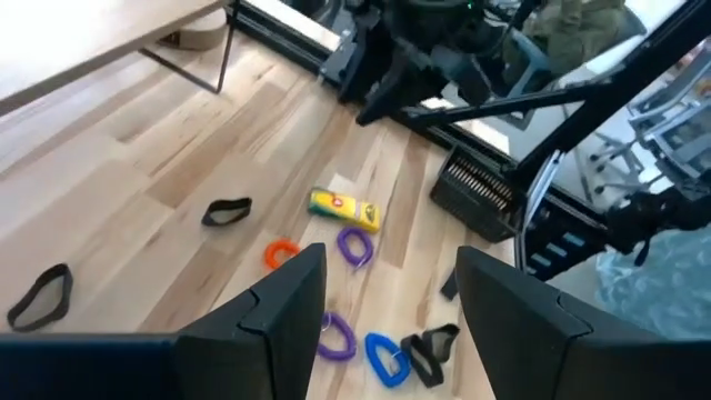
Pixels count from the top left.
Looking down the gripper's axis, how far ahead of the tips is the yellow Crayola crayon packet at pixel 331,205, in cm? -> 33.6
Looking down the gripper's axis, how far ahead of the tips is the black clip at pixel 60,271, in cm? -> 16.0
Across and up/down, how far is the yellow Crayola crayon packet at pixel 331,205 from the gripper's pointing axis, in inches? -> 1.8 to the left, then 4.1 down
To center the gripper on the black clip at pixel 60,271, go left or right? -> left
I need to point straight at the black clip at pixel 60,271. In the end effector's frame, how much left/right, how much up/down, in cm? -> 25.7 to the left, then 9.8 down
